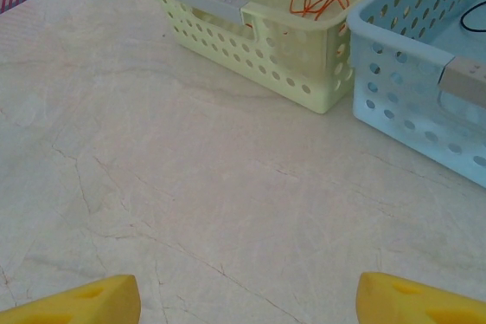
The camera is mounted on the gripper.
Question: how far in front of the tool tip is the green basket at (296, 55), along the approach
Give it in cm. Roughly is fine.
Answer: 17 cm

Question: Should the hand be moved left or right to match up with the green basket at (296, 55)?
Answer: Right

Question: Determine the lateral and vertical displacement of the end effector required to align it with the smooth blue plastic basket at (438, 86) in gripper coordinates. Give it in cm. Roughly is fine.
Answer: 9 cm to the right / 3 cm up

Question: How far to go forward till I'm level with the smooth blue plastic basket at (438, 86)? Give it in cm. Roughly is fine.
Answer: 10 cm

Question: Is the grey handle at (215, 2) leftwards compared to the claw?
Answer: Yes

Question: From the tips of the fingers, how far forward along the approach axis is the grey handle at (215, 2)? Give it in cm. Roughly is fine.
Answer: 19 cm

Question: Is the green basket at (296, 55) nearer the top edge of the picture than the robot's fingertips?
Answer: Yes

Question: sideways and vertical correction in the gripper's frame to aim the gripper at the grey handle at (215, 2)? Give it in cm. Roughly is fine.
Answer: 2 cm to the left / 7 cm up

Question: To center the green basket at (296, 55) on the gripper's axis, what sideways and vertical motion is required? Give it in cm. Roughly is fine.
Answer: 3 cm to the right / 4 cm up

